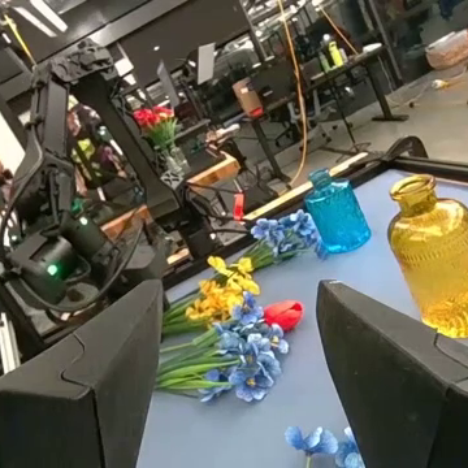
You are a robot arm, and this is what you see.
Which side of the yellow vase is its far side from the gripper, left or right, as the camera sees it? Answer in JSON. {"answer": "right"}
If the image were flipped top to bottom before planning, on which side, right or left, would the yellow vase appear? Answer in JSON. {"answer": "right"}
